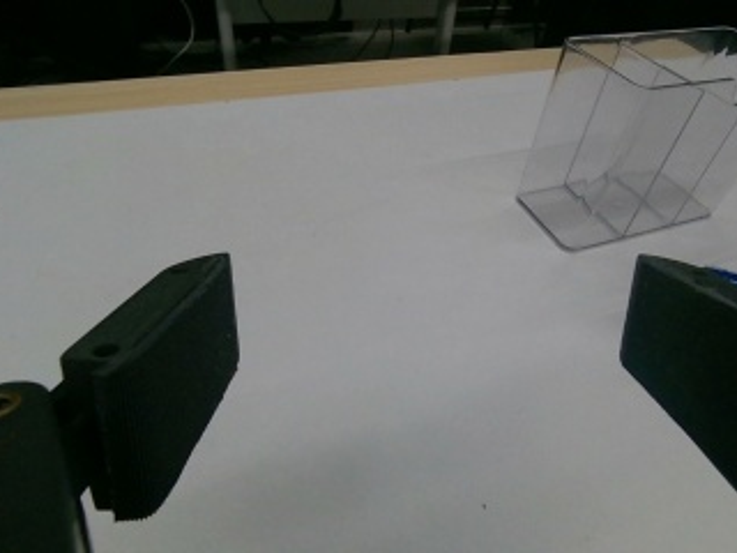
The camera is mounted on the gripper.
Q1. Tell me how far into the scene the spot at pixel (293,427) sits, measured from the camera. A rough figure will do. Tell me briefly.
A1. From where the picture was taken, the spot at pixel (293,427) is about 8 inches away.

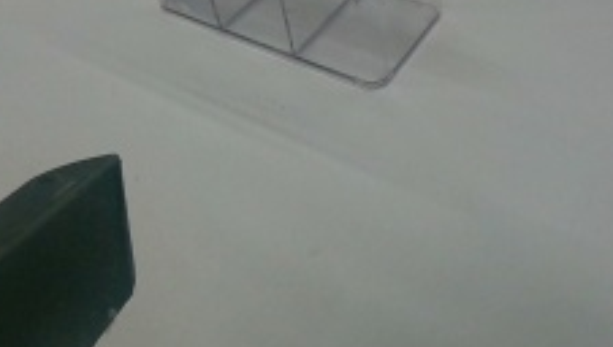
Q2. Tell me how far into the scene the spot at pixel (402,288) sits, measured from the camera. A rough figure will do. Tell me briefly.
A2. From where the picture was taken, the spot at pixel (402,288) is about 7 inches away.

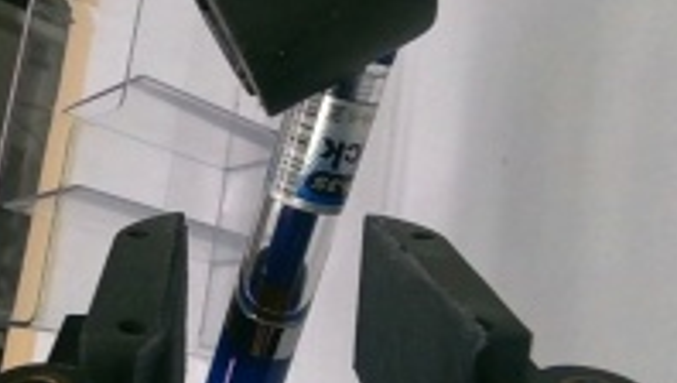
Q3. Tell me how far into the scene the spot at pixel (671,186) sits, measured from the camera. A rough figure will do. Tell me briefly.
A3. From where the picture was taken, the spot at pixel (671,186) is about 8 inches away.

